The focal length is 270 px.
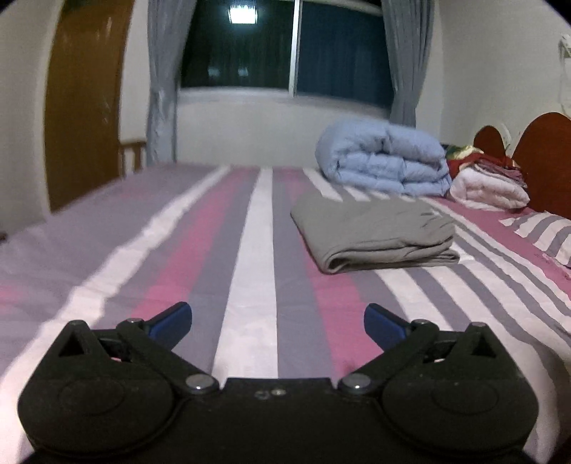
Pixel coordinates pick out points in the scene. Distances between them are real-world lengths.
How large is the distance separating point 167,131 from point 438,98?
82.12 inches

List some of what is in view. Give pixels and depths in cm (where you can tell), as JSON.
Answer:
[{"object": "white blanket", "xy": [489, 189], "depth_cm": 88.5}, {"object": "grey pants", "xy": [371, 232], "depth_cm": 40.6}, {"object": "red-brown headboard", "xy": [542, 161]}, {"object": "striped bed", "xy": [250, 286], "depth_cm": 32.6}, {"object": "folded light-blue duvet", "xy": [385, 161], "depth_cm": 92.8}]

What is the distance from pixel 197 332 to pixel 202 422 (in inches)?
8.29

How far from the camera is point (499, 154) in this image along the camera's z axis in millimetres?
1092

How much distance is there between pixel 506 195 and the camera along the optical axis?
895mm

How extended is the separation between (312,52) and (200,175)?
4.418 feet

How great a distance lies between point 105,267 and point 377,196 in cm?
81.0

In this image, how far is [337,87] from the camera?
5.444 feet

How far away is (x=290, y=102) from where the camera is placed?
165.3 centimetres

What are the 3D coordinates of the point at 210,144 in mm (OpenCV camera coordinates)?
(-473, -690, 1690)

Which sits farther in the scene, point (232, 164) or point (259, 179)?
point (232, 164)

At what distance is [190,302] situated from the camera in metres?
0.285

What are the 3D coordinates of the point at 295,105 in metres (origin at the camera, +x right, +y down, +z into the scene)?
(0.109, -0.960, 1.650)

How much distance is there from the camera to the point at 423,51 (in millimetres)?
1421

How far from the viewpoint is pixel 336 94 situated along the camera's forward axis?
5.507ft

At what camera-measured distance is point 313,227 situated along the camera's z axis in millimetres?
444

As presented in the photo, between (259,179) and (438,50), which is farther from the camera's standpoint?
(438,50)

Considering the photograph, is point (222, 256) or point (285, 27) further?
point (285, 27)
